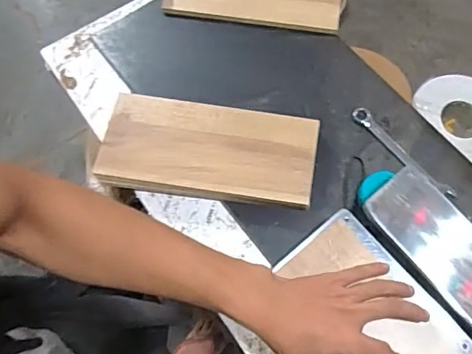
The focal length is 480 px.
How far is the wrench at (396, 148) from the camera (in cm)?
71.4
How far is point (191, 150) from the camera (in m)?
0.666
